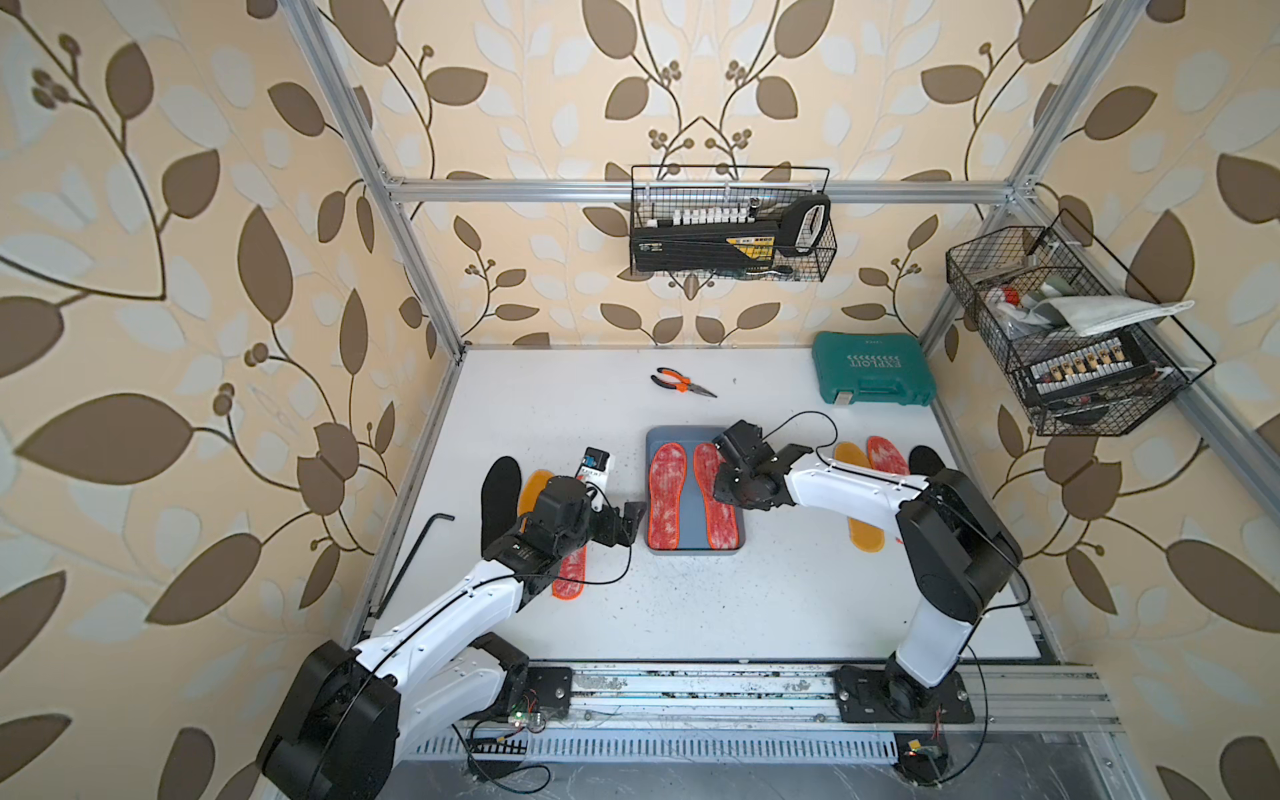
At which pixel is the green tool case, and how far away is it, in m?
(851, 367), 1.129 m
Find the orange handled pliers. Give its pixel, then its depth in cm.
(684, 385), 114.0 cm
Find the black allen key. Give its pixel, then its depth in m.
(434, 515), 0.946 m
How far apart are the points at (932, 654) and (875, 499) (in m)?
0.221
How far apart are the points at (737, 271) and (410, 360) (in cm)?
72.7
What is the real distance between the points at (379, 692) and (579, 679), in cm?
41.5
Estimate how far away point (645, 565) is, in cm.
88.7
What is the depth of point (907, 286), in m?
1.119
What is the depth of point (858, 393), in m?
1.086
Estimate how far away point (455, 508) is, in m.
0.952
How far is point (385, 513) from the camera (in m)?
0.978
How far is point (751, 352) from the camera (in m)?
1.225
